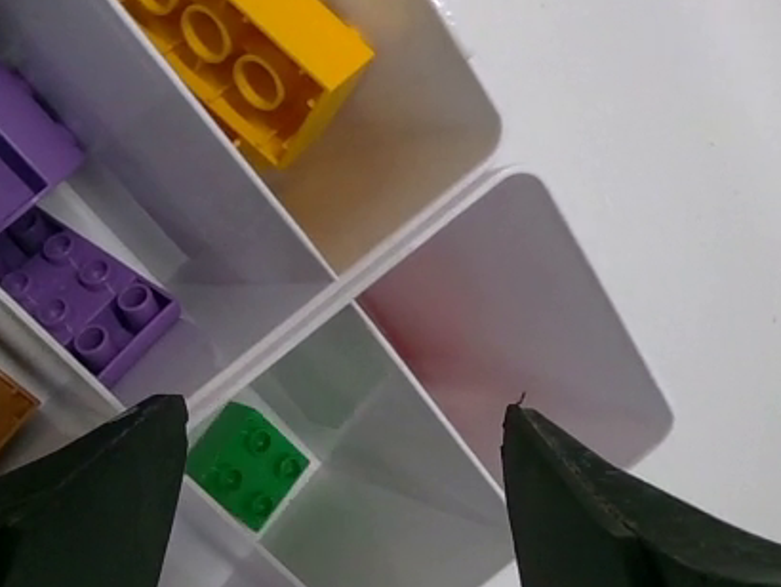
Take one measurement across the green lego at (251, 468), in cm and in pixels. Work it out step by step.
Physical size ≈ 3.5 cm
Opposite edges: (207, 432), (285, 496)
Size in the image = sqrt((285 - 207)^2 + (496 - 432)^2) = 101 px
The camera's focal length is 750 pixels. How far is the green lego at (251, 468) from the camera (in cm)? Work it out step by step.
Depth = focal length * physical size / size in the image = 750 * 3.5 / 101 = 26.0 cm
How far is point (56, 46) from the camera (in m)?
0.162
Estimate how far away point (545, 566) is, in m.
0.110
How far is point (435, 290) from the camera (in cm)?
23.9
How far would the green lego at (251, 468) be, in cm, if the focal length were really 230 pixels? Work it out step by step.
Depth = focal length * physical size / size in the image = 230 * 3.5 / 101 = 8.0 cm
